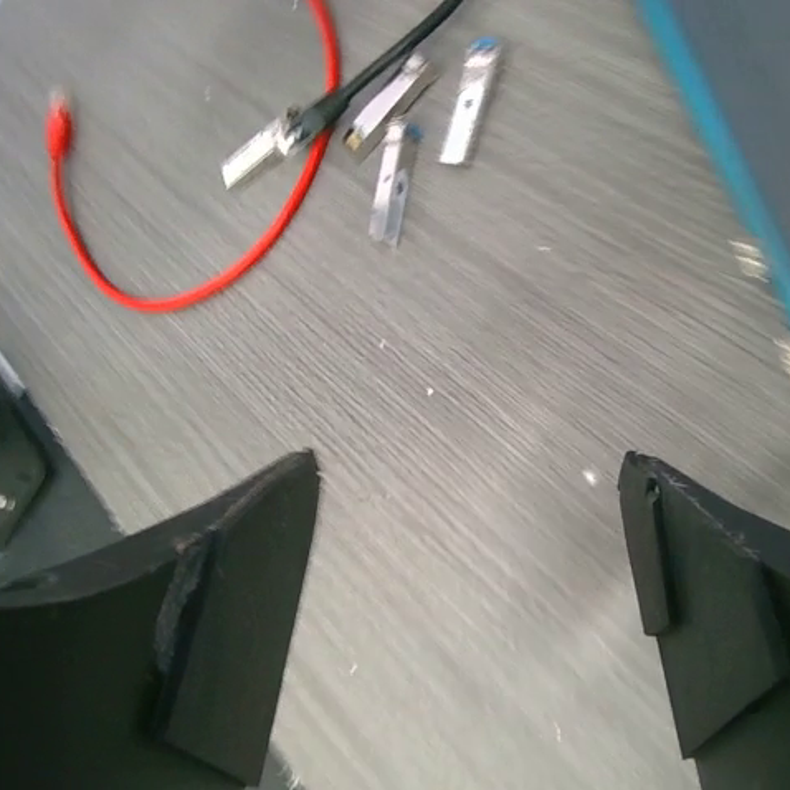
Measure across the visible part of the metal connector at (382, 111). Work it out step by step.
Physical size ≈ 5.5 cm
Endpoints: (349, 149), (427, 62)
Apparent size = √((427 - 349)² + (149 - 62)²) = 117 px
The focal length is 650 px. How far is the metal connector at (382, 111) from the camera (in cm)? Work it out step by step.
Distance from the camera = focal length × physical size / apparent size = 650 × 5.5 / 117 = 30.6 cm
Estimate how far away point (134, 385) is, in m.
0.361
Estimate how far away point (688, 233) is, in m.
0.247
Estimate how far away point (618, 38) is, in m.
0.271
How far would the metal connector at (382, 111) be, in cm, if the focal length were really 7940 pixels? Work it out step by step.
Distance from the camera = focal length × physical size / apparent size = 7940 × 5.5 / 117 = 373.2 cm
